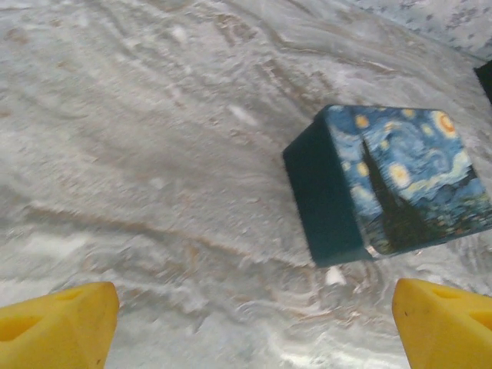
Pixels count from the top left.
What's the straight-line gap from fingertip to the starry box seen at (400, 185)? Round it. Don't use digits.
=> Twenty centimetres
